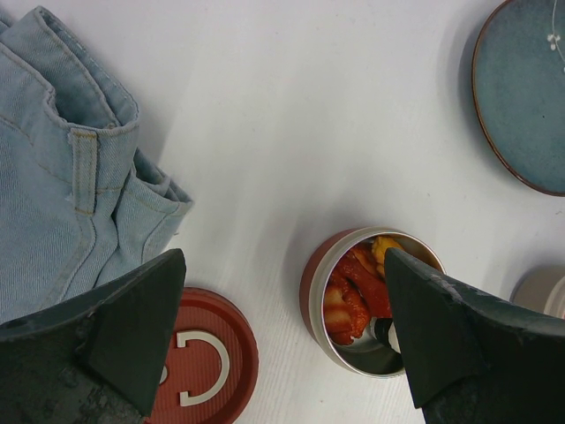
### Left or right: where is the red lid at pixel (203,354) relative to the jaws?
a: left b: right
a

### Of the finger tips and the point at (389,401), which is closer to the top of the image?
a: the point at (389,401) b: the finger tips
b

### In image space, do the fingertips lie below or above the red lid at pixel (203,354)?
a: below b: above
b

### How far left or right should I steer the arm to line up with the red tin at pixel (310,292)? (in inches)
Right by 0.8 in

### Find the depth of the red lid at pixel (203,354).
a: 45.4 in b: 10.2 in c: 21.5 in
b

